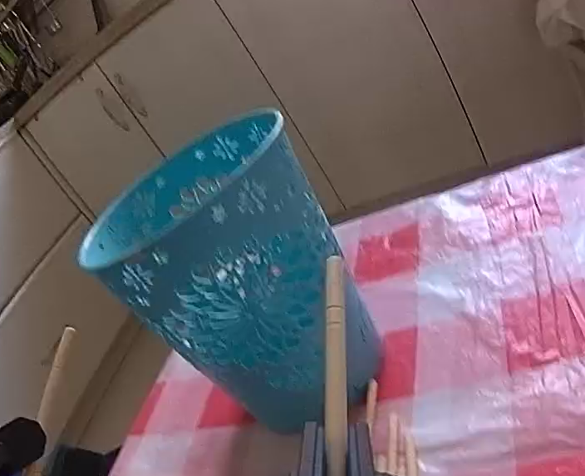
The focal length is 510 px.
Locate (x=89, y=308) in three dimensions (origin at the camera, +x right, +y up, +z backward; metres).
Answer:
(-0.602, -0.190, -1.418)

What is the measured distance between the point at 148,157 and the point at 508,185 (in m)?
1.12

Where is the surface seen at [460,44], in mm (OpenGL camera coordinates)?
(326, 400, -942)

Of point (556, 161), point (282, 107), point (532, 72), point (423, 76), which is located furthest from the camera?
point (282, 107)

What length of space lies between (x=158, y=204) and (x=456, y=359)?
20.7 cm

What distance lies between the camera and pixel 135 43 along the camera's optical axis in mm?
1131

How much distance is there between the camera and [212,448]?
1.052 feet

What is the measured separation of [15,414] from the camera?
1103mm

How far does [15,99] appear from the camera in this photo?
153.0 centimetres

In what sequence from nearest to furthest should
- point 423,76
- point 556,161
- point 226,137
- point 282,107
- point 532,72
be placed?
point 226,137 < point 556,161 < point 532,72 < point 423,76 < point 282,107

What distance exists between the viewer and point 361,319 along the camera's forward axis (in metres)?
0.29

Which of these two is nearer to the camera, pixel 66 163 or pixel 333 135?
pixel 333 135

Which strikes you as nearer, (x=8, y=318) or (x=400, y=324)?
(x=400, y=324)

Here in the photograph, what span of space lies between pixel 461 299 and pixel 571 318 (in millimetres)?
77

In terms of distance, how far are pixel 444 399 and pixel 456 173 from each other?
0.96m

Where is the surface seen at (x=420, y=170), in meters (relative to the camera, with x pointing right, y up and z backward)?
(0.292, 0.162, -1.159)

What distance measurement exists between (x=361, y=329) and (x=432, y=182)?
94.8cm

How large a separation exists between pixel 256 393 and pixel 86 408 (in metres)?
1.23

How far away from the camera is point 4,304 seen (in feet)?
3.90

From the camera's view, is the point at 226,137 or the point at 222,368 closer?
the point at 222,368

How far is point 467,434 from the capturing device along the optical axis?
229mm

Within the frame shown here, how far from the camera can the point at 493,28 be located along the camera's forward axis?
0.90m

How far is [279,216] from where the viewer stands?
9.27 inches
